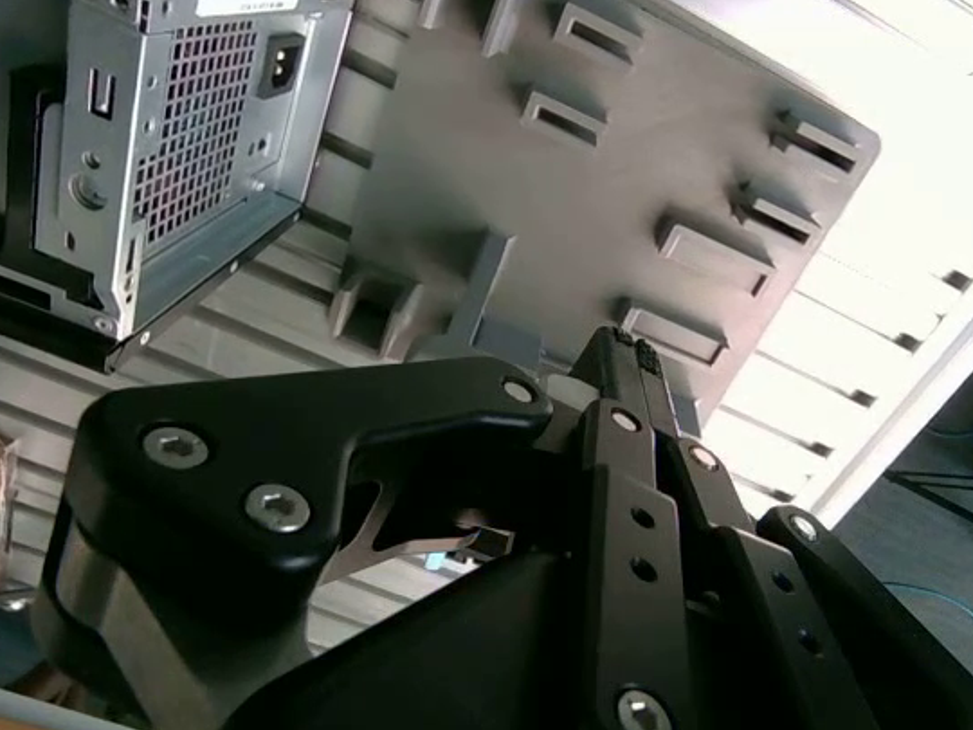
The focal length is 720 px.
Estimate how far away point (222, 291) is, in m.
0.386
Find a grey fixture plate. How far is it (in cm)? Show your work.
Location: (678, 119)
Edge pixels: (375, 146), (822, 234)
Span in pixels = √((822 − 375)² + (234 − 146)²) = 456 px
True span ≈ 21.5 cm
Distance = focal length × true span / span in pixels = 720 × 21.5 / 456 = 33.9 cm
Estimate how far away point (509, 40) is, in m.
0.308
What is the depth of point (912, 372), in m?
0.398
